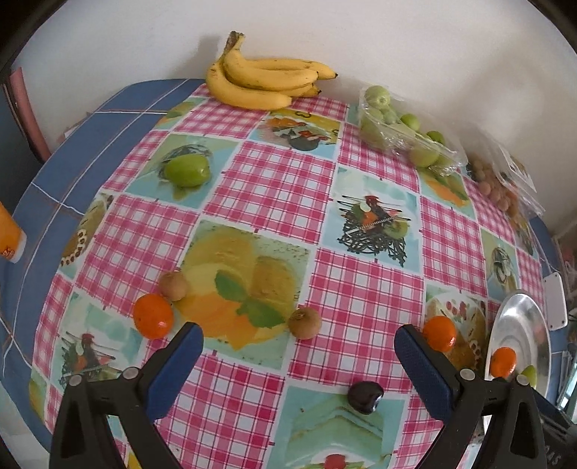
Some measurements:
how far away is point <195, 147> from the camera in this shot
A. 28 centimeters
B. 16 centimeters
A

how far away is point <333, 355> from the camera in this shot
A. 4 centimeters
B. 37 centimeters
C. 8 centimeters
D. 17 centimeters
D

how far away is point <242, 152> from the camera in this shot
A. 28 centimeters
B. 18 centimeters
A

